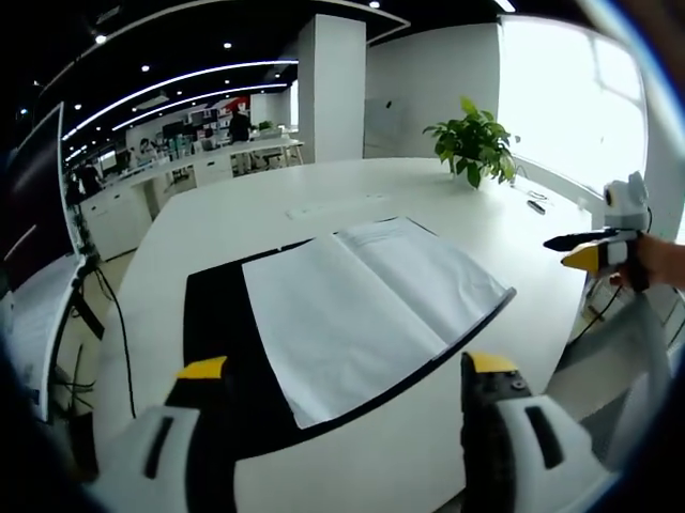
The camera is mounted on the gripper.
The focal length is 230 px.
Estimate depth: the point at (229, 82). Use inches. 168.7 in or so.
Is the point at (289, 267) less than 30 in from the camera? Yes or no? yes
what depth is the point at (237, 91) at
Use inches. Close to 187.6 in.
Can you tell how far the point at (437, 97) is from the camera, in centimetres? The point at (437, 97) sits about 216.9 cm away.
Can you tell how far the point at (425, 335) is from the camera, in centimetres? Depth: 24.4 cm.
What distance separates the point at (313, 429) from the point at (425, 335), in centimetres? Approximately 16.3 cm.
